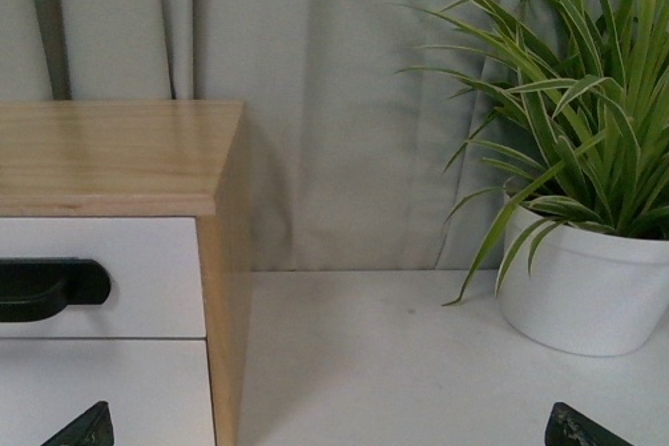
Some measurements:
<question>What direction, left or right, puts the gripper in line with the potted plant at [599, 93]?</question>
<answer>right</answer>
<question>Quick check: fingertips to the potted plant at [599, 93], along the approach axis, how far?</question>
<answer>27.0 cm</answer>
